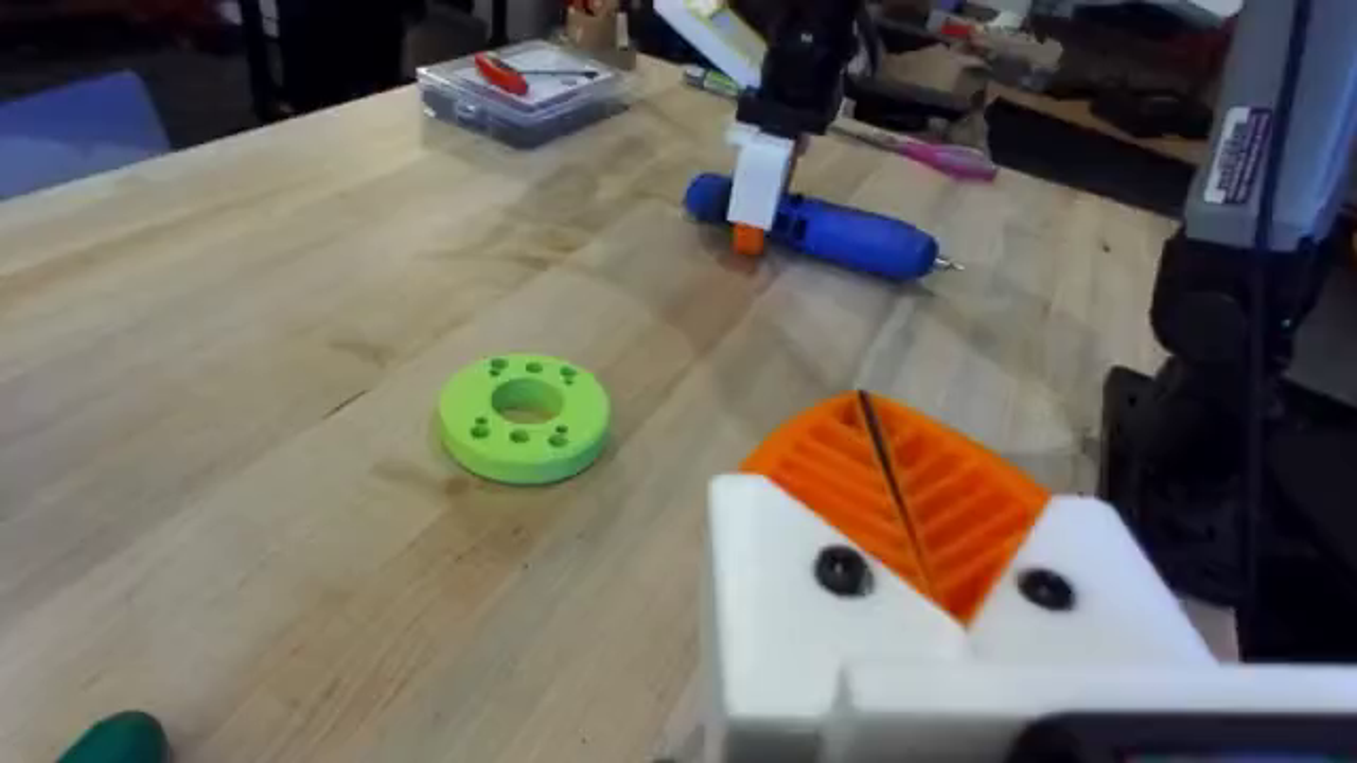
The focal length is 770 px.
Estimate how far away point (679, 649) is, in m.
0.323
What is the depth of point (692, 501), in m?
0.393
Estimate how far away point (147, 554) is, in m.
0.320
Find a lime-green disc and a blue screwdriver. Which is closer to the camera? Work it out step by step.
Lime-green disc: pixel (520, 401), depth ≈ 41.5 cm
Blue screwdriver: pixel (859, 240), depth ≈ 59.2 cm
Comparison: 41.5 < 59.2
Closer to the camera: lime-green disc
